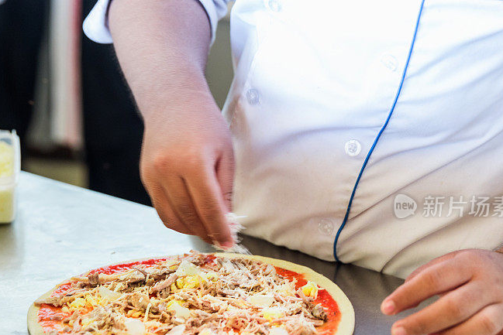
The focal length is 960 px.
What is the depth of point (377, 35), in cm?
111.3
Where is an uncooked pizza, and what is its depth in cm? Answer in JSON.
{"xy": [191, 321], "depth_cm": 100.4}
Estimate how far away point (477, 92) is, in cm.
109.2
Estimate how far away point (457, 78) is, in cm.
109.2
